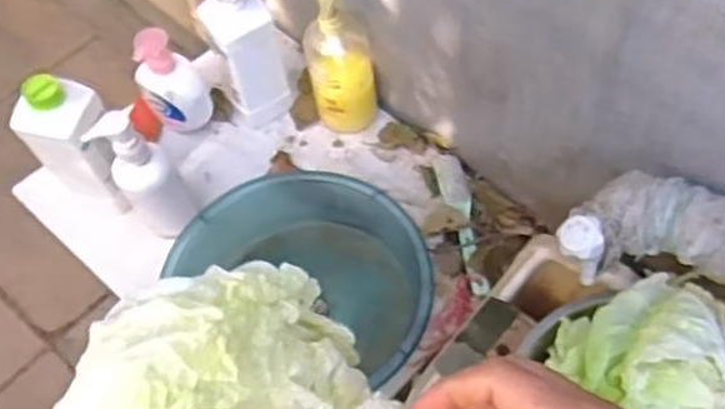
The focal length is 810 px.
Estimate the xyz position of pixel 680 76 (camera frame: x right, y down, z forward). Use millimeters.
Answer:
(294, -119, 716)

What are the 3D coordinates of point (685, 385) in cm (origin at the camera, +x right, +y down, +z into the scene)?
(33.2, 18.8, 79.8)

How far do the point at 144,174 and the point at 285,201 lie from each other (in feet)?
0.58

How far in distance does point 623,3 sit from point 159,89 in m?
0.68

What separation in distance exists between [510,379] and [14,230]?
1.50 meters

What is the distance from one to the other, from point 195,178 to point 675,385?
2.338ft

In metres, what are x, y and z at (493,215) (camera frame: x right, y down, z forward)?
(0.183, 0.016, 1.121)

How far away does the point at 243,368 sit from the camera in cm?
33.0

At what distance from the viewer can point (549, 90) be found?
875 mm

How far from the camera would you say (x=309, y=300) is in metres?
0.39

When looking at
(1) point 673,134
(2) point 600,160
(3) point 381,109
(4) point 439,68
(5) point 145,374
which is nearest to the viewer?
(5) point 145,374

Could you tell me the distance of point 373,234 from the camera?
41.94 inches

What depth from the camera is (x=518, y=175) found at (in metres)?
1.07

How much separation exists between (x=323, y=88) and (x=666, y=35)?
0.54m

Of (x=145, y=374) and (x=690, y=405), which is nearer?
(x=145, y=374)

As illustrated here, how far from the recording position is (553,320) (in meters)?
0.87

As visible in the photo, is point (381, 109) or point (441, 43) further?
point (381, 109)

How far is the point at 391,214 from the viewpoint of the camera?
102.8 cm

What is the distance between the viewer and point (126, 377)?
33.0cm

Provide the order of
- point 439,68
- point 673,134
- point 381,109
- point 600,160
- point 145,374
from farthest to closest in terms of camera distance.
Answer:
1. point 381,109
2. point 439,68
3. point 600,160
4. point 673,134
5. point 145,374

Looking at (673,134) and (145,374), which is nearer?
(145,374)

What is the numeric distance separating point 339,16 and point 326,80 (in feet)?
0.30

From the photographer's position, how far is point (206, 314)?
1.104 feet
